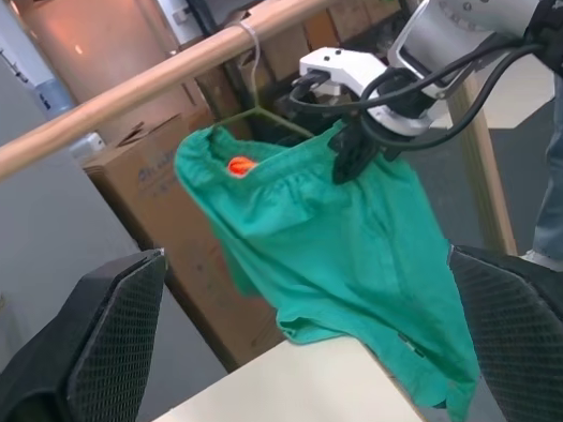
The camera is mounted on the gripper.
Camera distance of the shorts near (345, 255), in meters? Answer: 0.453
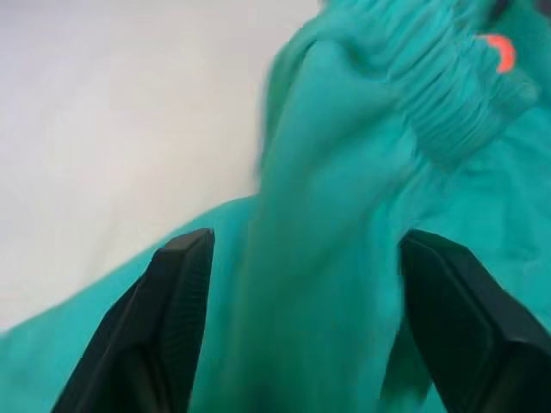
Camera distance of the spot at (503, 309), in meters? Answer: 0.063
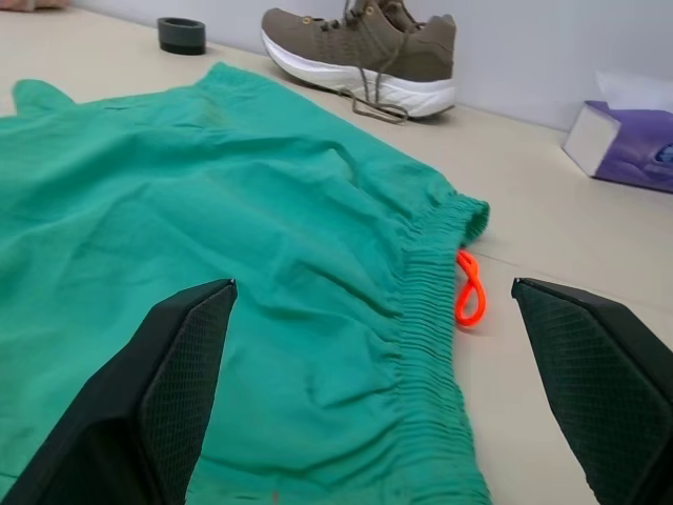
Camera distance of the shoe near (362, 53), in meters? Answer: 0.467
